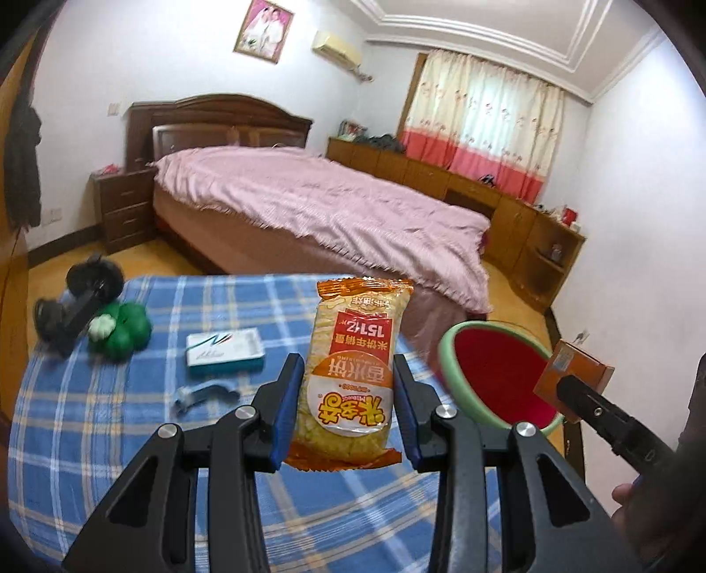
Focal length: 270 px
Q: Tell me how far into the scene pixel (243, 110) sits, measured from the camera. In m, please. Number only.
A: 1.91
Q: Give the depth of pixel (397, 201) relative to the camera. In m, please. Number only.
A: 1.59
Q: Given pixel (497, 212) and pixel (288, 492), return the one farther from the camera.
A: pixel (497, 212)
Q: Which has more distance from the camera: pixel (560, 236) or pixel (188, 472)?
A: pixel (560, 236)
